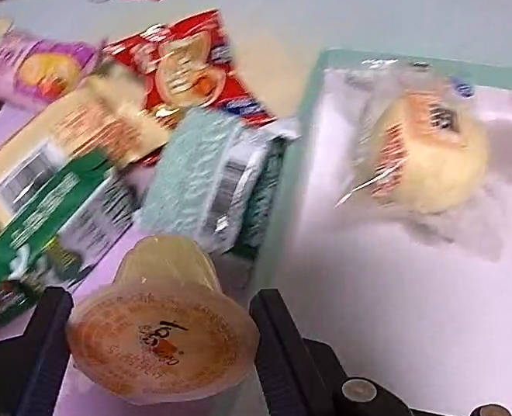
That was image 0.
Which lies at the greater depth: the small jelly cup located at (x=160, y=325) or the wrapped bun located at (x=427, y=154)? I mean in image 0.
the wrapped bun
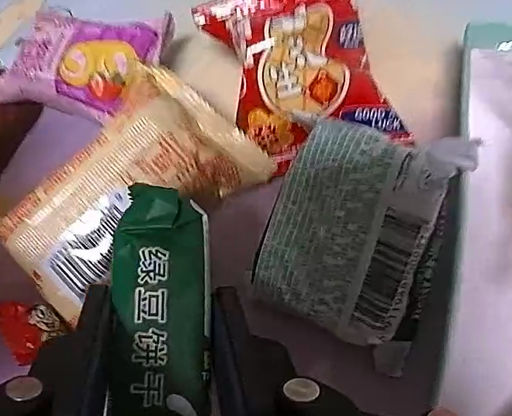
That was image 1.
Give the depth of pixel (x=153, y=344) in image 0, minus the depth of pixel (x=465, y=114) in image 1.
-1.7 inches
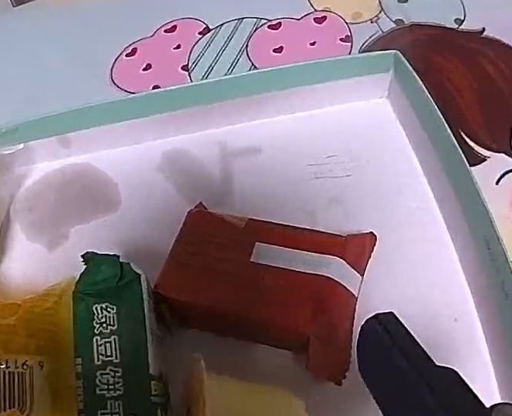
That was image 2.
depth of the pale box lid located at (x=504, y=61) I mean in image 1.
~6.2 inches
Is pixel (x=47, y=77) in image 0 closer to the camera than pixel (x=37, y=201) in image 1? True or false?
false
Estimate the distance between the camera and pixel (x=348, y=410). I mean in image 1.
~3.0 inches
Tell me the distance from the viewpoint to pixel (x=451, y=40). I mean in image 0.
~11.7 inches
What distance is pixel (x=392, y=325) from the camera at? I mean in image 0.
~7.4 inches
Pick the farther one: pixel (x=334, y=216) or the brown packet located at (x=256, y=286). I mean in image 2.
pixel (x=334, y=216)
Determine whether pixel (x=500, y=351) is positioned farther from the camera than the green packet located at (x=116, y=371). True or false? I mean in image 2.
true
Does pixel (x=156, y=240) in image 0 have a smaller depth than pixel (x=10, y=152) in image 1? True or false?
true
